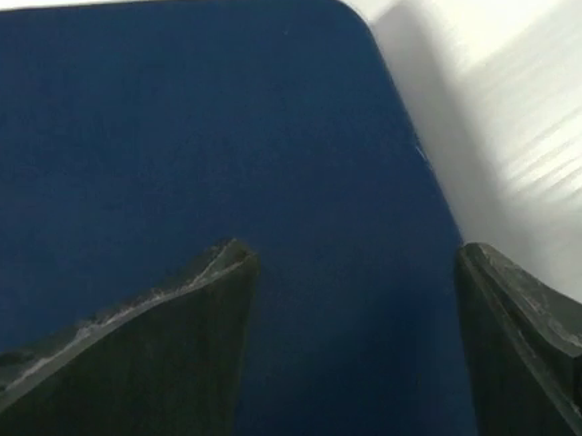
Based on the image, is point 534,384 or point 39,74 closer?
point 534,384

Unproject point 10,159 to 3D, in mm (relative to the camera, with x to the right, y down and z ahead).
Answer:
(-68, -15, 151)

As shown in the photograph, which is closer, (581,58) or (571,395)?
(571,395)

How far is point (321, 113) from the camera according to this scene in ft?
0.568

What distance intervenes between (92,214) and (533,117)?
0.132 m

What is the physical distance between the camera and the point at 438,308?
0.155 m

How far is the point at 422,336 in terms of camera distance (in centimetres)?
15.1

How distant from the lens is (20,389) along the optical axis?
0.176 feet

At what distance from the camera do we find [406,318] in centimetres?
15.2

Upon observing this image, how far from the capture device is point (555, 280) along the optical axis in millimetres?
177

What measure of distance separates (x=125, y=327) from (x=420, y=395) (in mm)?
84

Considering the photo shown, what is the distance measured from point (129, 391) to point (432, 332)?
0.095 meters

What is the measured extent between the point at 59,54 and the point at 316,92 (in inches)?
2.85

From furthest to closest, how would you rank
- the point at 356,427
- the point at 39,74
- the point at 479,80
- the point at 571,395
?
the point at 479,80, the point at 39,74, the point at 356,427, the point at 571,395

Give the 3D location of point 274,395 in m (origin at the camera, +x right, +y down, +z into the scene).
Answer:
(-0.003, 0.041, 0.140)

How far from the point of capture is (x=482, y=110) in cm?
19.0

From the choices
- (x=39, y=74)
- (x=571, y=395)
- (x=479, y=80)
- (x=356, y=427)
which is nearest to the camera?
(x=571, y=395)

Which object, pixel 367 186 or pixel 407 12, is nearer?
pixel 367 186

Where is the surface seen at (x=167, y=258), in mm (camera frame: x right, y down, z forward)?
(-30, 10, 149)

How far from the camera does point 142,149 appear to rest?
15.8 cm

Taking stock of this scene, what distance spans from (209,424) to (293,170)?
0.074m

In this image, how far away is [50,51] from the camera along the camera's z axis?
0.165m
